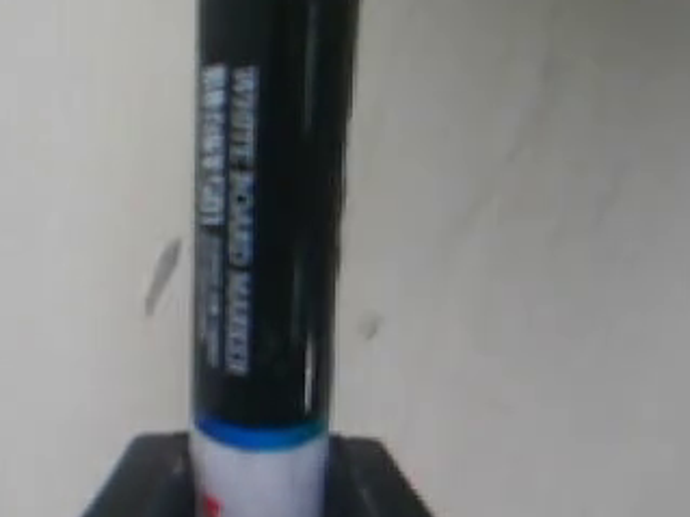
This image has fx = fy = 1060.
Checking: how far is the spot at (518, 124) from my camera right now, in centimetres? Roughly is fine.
15
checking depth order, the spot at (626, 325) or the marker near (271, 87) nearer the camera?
marker near (271, 87)
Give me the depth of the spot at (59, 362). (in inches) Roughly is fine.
6
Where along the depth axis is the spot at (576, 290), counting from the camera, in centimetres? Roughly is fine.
16
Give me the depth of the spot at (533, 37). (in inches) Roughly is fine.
6
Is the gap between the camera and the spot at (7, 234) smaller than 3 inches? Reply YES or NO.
NO
